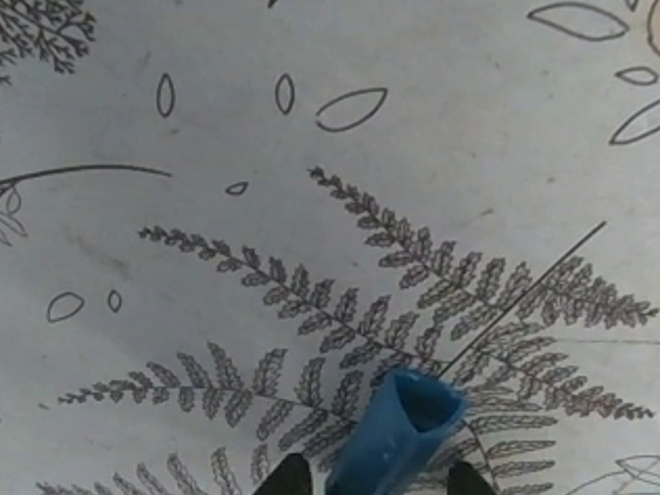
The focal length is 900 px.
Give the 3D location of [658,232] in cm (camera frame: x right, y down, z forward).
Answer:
(4.1, -0.2, 11.1)

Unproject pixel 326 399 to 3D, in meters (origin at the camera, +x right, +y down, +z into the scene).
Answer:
(0.000, 0.024, 0.142)

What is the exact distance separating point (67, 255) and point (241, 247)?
0.03 m

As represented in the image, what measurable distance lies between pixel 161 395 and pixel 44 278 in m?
0.03

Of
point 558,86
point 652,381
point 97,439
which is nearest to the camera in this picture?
point 558,86

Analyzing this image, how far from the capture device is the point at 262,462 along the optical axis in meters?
0.15

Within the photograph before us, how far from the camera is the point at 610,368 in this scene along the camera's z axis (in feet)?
0.41

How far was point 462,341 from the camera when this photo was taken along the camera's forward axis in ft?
0.42

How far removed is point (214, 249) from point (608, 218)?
0.177ft

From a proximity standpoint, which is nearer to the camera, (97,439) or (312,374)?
(312,374)

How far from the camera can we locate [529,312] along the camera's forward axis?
123 millimetres

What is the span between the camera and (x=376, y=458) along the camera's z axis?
0.440ft

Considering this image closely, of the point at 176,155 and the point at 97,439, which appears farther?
the point at 97,439

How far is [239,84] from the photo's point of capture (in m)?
0.11

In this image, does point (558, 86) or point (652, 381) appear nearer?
point (558, 86)

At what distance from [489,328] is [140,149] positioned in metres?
0.05

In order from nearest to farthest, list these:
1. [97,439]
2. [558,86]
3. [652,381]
1. [558,86]
2. [652,381]
3. [97,439]

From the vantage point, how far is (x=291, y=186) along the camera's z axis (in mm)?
120

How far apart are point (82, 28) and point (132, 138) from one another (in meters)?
0.01

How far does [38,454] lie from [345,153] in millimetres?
91

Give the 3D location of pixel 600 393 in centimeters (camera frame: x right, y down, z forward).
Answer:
(4.0, 2.2, 12.8)

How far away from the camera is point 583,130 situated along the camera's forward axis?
0.11 m

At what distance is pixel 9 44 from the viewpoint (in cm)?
11.7
